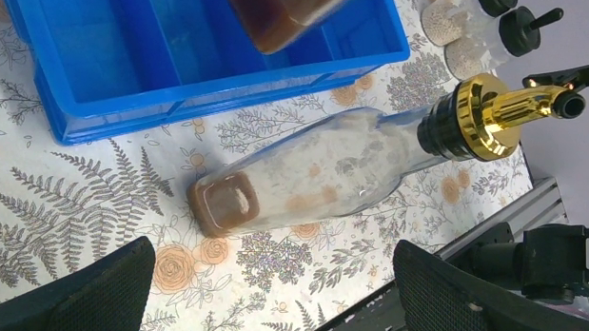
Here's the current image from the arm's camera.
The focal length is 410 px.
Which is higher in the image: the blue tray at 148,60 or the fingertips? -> The blue tray at 148,60 is higher in the image.
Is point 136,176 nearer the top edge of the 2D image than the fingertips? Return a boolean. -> True.
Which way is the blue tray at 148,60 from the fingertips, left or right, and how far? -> To line the gripper up with the blue tray at 148,60, it needs to move 10.6 centimeters left.
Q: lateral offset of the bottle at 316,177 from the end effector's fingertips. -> The left/right gap between the gripper fingers and the bottle at 316,177 measures 2.1 centimeters right.
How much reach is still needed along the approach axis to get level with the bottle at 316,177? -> Projected onto the approach axis, the distance from the fingertips to the bottle at 316,177 comes to 6.8 centimeters.
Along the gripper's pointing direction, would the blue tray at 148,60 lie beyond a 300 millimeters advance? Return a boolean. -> False
